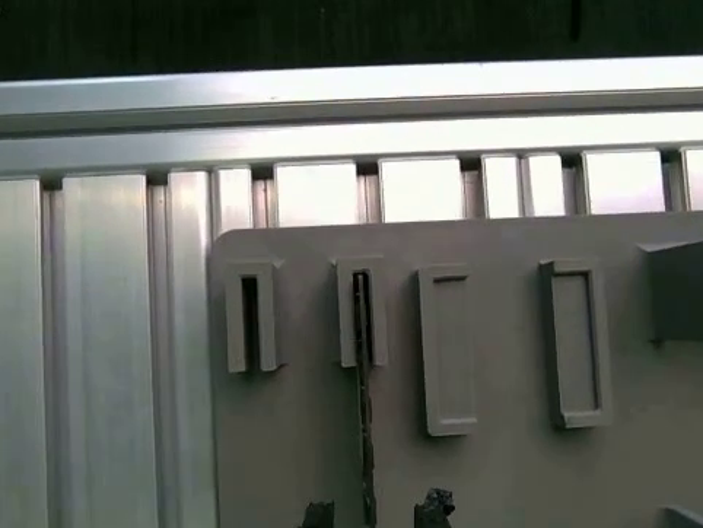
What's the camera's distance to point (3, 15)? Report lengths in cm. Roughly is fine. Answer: I'd say 105 centimetres.
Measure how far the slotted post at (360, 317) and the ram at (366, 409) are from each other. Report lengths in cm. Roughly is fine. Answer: About 3 centimetres, straight-line.
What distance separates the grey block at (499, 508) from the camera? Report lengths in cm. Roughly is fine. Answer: Depth: 20 centimetres.
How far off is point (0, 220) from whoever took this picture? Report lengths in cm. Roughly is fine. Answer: I'd say 21 centimetres.
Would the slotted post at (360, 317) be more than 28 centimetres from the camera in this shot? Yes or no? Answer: No.
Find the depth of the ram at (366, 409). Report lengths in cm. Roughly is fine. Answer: The camera is 19 centimetres from the ram at (366, 409).
